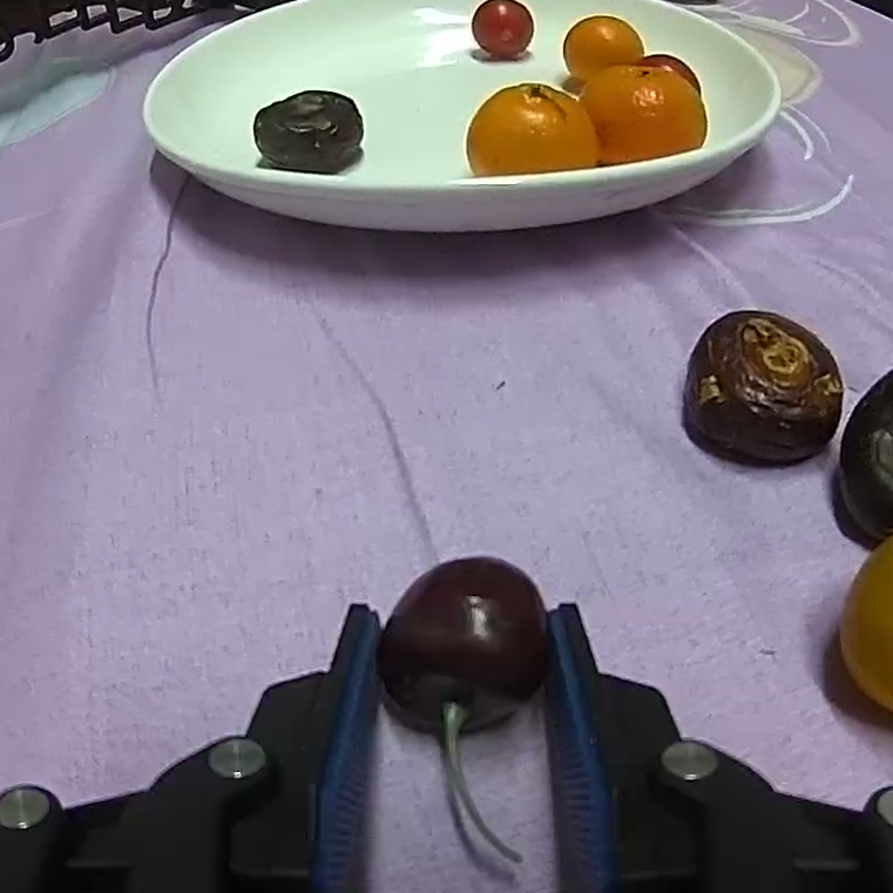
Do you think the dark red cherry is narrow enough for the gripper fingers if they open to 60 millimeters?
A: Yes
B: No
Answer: A: Yes
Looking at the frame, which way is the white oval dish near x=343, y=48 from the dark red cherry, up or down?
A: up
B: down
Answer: A: up
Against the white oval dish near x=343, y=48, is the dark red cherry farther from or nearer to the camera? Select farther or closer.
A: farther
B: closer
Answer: B: closer
